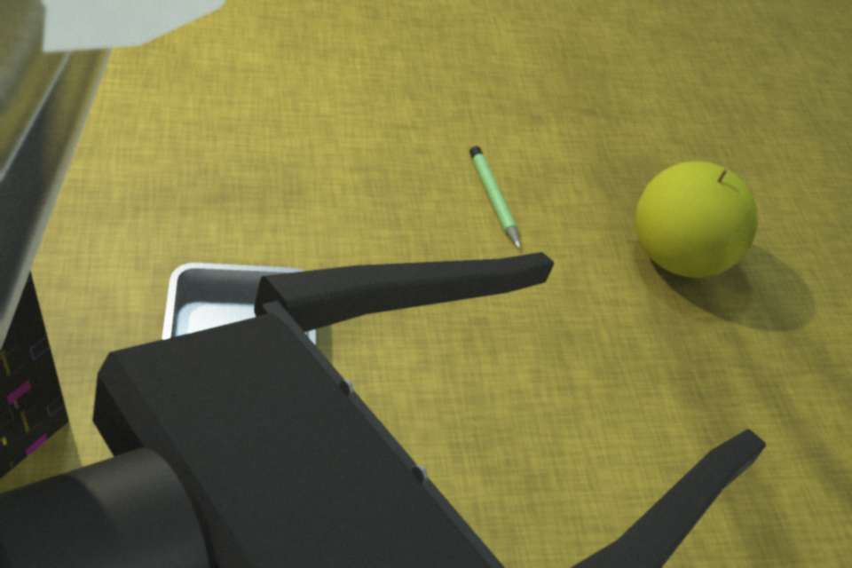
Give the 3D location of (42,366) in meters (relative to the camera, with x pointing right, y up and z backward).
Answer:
(-0.187, -0.040, -0.430)

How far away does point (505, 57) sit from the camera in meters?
0.763

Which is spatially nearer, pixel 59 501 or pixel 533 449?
pixel 59 501

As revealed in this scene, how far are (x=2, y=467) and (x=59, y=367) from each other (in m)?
0.069

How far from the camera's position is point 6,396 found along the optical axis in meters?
0.418

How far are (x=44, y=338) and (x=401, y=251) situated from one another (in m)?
0.251

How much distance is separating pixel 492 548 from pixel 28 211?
1.232ft

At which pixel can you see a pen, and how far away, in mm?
[494, 193], 642 mm

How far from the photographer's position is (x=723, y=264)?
598mm

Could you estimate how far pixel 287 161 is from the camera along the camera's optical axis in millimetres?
636

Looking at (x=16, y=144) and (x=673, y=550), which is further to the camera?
(x=673, y=550)

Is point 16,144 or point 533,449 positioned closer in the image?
point 16,144

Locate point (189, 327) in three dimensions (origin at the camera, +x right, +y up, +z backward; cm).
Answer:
(-14.2, -2.6, -53.0)

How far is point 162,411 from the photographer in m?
0.216

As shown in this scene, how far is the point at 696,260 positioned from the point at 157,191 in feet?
1.199

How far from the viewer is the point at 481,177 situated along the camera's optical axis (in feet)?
2.152

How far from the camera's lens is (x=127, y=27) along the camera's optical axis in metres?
0.118

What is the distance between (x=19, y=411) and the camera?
0.435 m
